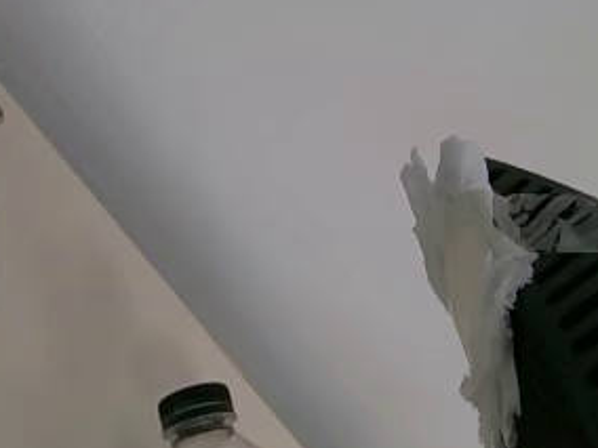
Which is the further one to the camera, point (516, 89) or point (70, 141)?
point (70, 141)

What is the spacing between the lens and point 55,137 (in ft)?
1.726

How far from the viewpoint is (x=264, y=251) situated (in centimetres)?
56.7

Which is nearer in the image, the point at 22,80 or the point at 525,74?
the point at 525,74

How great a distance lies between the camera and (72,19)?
46.8 cm

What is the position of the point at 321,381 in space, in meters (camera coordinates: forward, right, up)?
(0.650, 0.017, -0.122)

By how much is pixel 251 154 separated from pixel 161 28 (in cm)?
9.8

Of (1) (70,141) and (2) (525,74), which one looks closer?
(2) (525,74)

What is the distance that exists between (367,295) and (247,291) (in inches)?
3.41

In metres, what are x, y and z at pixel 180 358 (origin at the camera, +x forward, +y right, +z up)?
(0.543, -0.078, -0.087)

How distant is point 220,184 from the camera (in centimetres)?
53.3

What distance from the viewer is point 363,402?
0.658 meters

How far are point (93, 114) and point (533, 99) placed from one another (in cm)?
26.5

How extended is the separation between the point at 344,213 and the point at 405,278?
6.7 centimetres

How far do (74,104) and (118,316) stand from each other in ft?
0.444

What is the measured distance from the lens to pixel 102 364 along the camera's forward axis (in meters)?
0.482

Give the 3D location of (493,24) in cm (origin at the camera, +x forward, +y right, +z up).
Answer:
(42.1, 10.1, 10.4)

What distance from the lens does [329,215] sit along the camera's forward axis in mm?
534

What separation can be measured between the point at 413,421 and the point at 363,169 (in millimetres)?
253

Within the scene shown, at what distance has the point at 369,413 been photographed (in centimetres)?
66.8

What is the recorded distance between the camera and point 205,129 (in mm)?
505
